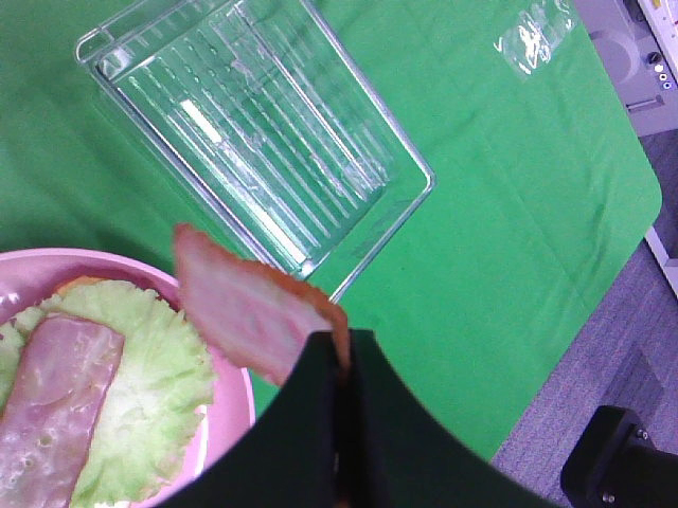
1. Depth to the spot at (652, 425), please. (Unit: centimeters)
The depth is 164.9 cm.
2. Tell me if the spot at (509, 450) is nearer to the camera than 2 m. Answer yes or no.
Yes
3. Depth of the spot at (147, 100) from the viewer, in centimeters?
Close to 31.6 cm.
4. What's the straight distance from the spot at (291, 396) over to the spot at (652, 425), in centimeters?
It comes to 194.0 cm.
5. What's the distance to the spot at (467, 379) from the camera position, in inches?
Close to 16.8 in.
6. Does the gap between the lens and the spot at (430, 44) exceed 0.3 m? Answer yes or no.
Yes
